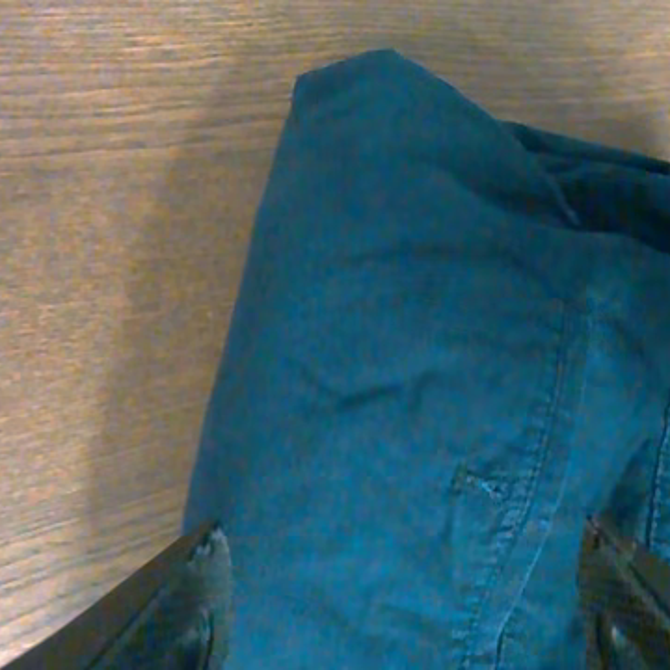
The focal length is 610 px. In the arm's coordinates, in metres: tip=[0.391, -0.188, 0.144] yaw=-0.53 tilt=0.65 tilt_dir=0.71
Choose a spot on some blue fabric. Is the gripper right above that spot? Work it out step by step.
Blue fabric: at (501, 326)
Spot straight below the gripper: (321, 480)
Gap right in the image ≈ 0.071 m
Gap up in the image ≈ 0.061 m
Image right, in the arm's axes = (cos(yaw), sin(yaw)) = (cos(-0.53), sin(-0.53)) = (0.863, -0.506)
Image up, in the arm's axes = (-sin(yaw), cos(yaw)) = (0.506, 0.863)
Move = gap right × image right + gap up × image up = 0.071 × (0.863, -0.506) + 0.061 × (0.506, 0.863) = (0.092, 0.017) m
Target = tip + move = (0.391, -0.188) + (0.092, 0.017) = (0.483, -0.171) m
Length of the move = √(0.092² + 0.017²) = 0.094 m
Lined up (within 0.02 m)? 0.094 ≥ 0.02, so no
